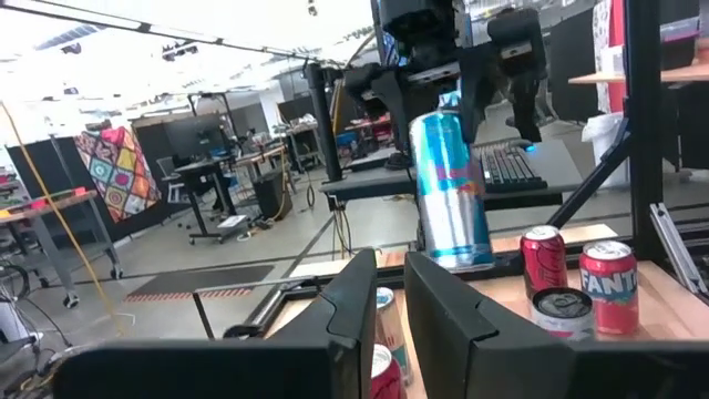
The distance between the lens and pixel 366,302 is 0.2 feet.
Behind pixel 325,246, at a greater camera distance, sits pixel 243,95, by 6.6 feet.
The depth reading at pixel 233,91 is 17.4 feet.
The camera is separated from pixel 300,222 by 14.0 feet.
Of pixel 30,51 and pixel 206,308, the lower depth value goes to pixel 206,308.
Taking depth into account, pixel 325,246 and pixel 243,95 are 10.5 feet apart.
